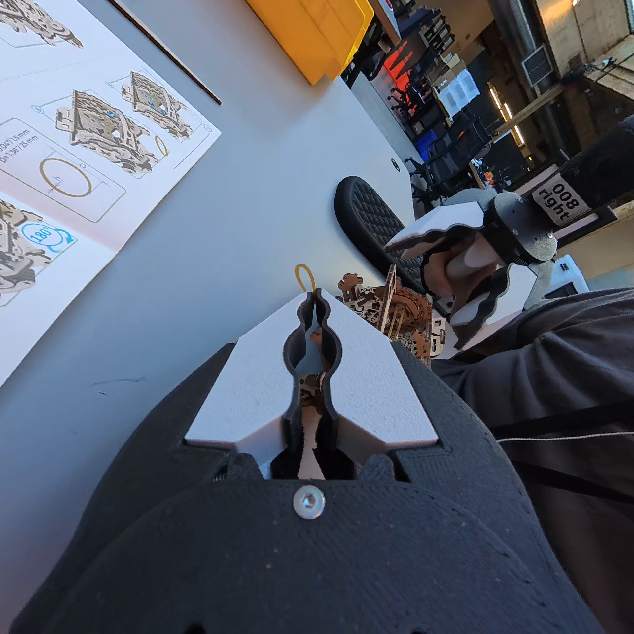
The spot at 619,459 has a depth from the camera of 22 cm.
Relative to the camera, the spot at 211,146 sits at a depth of 21 cm.
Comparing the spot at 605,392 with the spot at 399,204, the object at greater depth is the spot at 399,204.
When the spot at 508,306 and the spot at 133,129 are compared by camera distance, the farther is the spot at 508,306.
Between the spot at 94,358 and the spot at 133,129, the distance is 14 cm.
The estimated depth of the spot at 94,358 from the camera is 11 cm.
